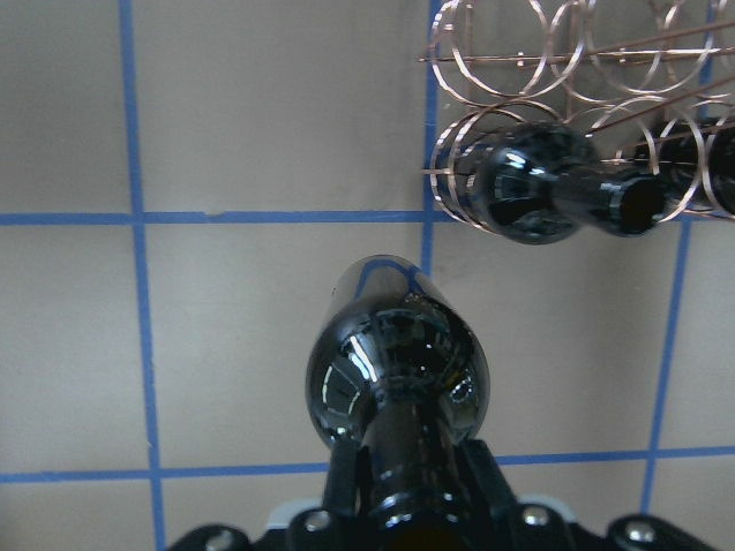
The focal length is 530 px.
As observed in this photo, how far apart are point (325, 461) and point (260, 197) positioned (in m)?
0.26

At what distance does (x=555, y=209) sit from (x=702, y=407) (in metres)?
0.38

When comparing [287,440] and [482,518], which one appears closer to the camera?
[482,518]

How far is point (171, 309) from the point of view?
46.7cm

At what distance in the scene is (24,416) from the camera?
1.570ft

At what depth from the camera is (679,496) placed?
54.4cm

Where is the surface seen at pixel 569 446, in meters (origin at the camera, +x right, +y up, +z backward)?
(0.199, -0.169, -0.522)

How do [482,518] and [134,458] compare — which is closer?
[482,518]

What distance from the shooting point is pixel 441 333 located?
0.659 ft

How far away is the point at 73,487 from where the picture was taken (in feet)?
1.63

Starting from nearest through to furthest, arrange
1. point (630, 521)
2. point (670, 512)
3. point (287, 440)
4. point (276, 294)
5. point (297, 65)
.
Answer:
point (630, 521)
point (297, 65)
point (276, 294)
point (287, 440)
point (670, 512)

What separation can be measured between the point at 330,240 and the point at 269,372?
13.4 centimetres

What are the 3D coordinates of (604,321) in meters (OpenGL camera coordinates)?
(0.221, -0.043, -0.496)

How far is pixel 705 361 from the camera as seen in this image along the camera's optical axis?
0.51m

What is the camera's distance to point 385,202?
1.507 ft

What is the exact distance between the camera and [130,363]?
47.5 cm

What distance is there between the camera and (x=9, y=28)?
0.41 metres

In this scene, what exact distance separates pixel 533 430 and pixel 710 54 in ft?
1.22

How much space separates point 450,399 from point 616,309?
366 mm

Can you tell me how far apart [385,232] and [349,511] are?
36.2 cm

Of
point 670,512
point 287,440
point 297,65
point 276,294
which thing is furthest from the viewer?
point 670,512

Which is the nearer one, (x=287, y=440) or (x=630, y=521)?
(x=630, y=521)

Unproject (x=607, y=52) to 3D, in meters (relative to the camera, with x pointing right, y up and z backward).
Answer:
(0.201, 0.187, -0.441)
